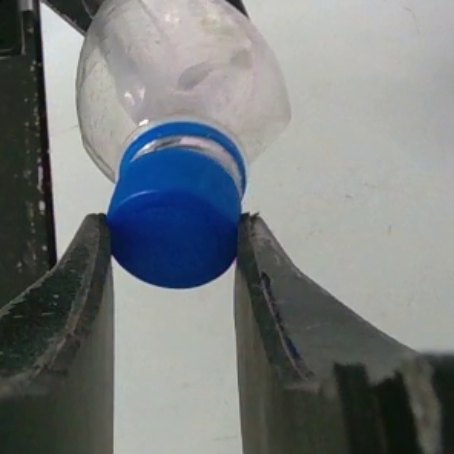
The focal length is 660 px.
gripper opening for the blue bottle cap at (177, 215): 1 inch
